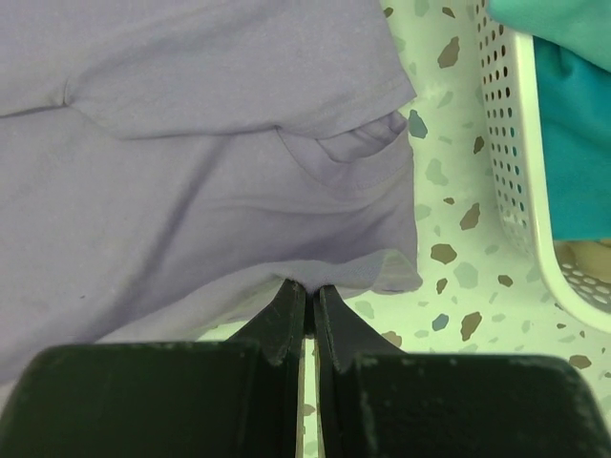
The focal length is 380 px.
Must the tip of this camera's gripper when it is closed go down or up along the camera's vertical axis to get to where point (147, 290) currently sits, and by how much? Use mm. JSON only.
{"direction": "down", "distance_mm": 24}

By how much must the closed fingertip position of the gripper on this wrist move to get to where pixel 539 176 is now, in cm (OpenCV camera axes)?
(11.9, -4.8, 4.4)

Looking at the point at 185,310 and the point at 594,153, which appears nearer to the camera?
the point at 594,153

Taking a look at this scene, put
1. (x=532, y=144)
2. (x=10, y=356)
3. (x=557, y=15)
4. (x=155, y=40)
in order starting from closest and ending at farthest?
(x=557, y=15) < (x=532, y=144) < (x=155, y=40) < (x=10, y=356)

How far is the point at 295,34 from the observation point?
9.98 inches

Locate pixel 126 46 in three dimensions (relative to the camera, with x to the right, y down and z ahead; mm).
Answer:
(-125, -126, 248)

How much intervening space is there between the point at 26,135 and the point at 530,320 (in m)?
0.41

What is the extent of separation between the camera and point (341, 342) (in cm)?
7.9

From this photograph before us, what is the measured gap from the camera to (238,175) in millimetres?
270

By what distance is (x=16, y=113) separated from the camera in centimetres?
25.3

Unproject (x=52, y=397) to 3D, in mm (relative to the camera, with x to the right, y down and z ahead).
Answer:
(-22, 14, 31)

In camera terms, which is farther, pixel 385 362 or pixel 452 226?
pixel 452 226

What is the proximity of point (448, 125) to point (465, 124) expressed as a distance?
0.042 ft

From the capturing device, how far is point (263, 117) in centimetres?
26.3

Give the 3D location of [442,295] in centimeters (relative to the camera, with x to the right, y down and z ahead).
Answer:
(10.3, 4.8, 29.9)

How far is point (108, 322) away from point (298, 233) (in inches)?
6.28

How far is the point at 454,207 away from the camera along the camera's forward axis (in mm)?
285

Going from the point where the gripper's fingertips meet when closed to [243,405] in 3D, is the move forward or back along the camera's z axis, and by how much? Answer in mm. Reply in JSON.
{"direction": "back", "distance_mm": 115}

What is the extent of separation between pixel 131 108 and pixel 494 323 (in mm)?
320

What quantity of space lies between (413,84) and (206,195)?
0.551ft

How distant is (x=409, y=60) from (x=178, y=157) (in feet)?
0.58

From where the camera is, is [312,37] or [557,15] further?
[312,37]

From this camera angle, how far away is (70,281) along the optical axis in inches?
10.81

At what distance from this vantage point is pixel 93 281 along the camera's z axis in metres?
0.28

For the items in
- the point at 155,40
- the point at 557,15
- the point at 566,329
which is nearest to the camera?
the point at 557,15

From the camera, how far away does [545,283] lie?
20.9 centimetres

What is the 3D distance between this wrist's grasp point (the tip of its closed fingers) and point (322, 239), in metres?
0.14
